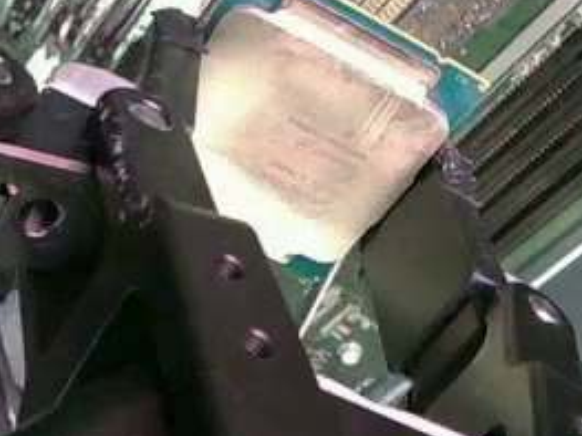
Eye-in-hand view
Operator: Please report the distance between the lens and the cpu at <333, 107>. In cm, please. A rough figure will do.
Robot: 14 cm
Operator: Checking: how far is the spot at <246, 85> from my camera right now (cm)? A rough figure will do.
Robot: 14 cm
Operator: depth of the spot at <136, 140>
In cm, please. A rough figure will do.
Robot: 10 cm
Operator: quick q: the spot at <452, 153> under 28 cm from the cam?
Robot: Yes
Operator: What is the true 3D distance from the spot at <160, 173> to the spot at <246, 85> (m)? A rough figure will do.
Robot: 0.04 m
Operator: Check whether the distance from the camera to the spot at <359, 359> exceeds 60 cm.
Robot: No
